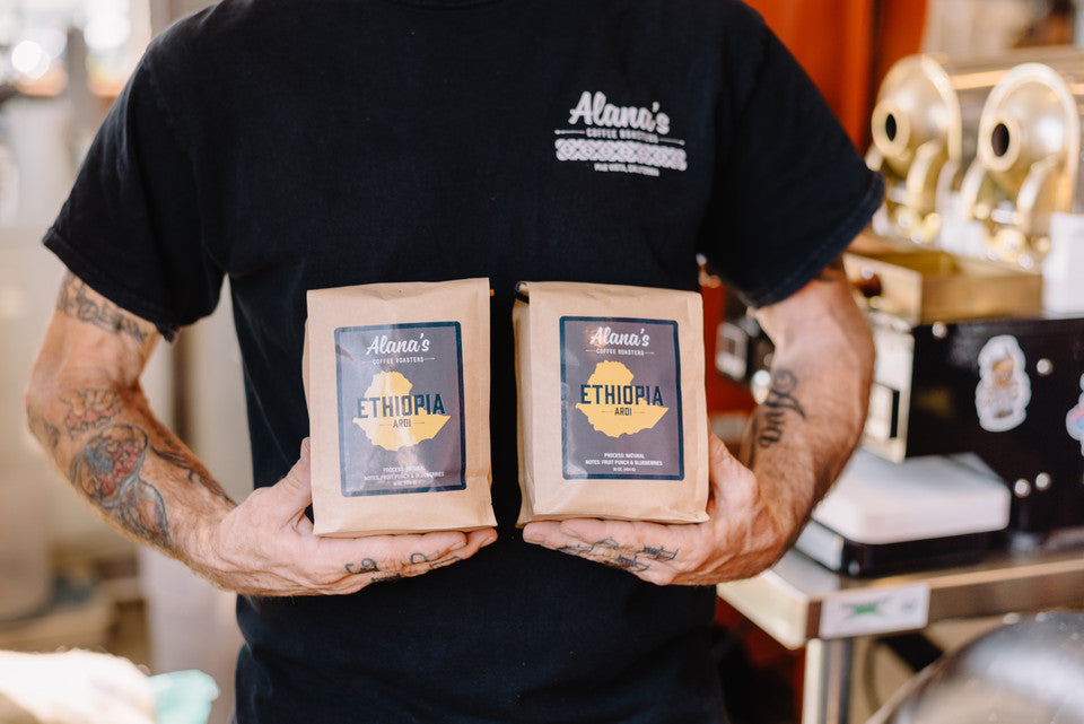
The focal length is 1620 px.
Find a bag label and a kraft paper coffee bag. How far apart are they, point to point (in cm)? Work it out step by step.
Bag label: at (401, 408), depth ≈ 115.3 cm
Kraft paper coffee bag: at (400, 408), depth ≈ 115.3 cm
Offset in the image plane ≈ 0.1 cm
Depth offset = 115.3 − 115.3 = 0.0 cm
Distance = √(offset in the image plane² + depth offset²) = √(0.1² + 0.0²) = 0.1 cm
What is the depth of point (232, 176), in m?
1.30
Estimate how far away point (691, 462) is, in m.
1.20
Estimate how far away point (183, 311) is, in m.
1.38
